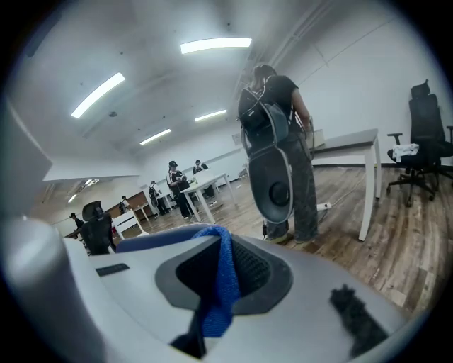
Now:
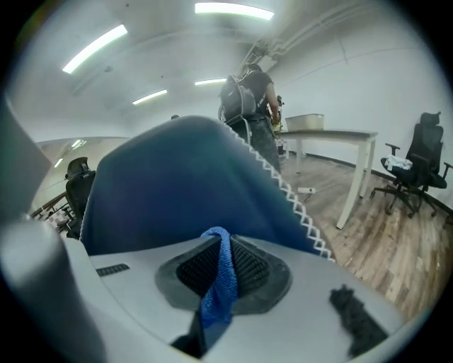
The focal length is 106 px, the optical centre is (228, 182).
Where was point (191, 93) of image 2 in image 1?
[192, 129]
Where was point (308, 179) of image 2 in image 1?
[321, 193]
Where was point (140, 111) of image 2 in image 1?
[148, 150]
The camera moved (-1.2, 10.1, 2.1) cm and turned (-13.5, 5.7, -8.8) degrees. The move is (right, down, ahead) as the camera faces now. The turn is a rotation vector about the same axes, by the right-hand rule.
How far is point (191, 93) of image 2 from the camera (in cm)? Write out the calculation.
Match in image 1: (192, 129)
Lens distortion: too large to triangulate
Depth: about 381.3 cm
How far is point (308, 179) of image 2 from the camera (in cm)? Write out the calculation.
Match in image 1: (321, 193)
Lens distortion: too large to triangulate
Depth: about 149.8 cm
